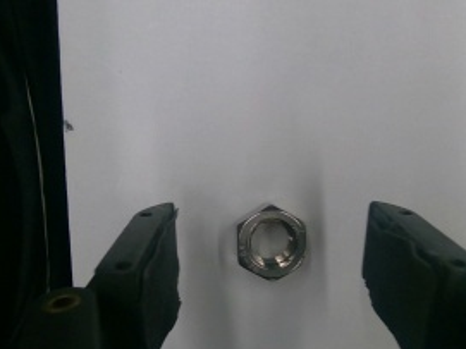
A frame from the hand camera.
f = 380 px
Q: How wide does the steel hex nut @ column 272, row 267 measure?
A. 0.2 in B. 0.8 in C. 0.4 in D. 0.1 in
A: B. 0.8 in
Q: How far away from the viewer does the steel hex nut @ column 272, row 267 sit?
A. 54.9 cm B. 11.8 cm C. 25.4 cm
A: B. 11.8 cm
